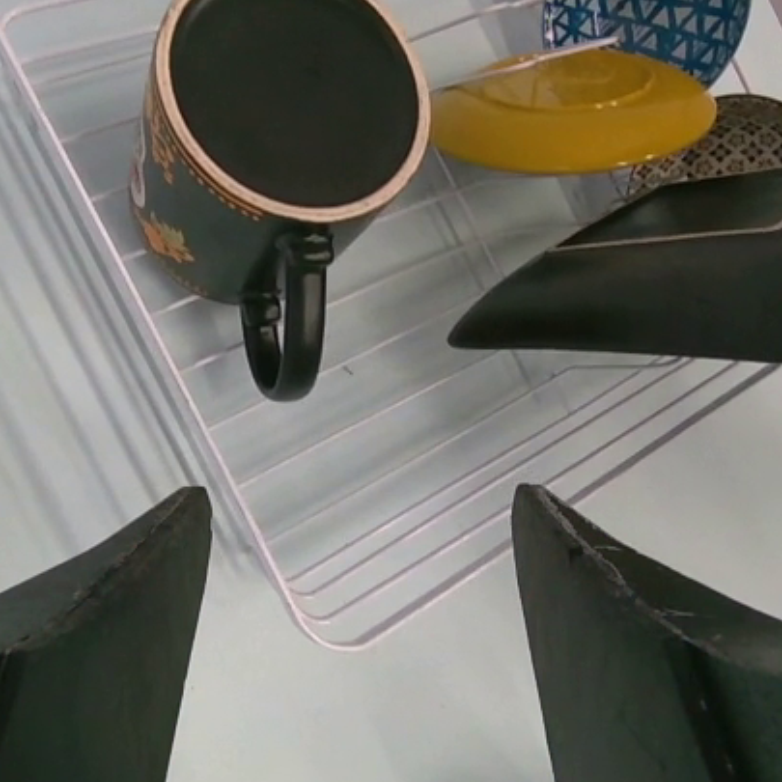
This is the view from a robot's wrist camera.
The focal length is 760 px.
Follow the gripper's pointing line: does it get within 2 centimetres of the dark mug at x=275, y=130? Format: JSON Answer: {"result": false}
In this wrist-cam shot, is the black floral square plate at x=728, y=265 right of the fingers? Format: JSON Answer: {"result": true}
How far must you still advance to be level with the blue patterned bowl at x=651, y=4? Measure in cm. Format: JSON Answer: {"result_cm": 36.4}
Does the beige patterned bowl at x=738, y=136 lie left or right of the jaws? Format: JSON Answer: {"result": "right"}
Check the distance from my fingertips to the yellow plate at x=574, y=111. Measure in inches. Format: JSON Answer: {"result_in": 10.5}
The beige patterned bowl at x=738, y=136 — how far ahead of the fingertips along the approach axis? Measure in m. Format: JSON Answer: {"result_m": 0.292}
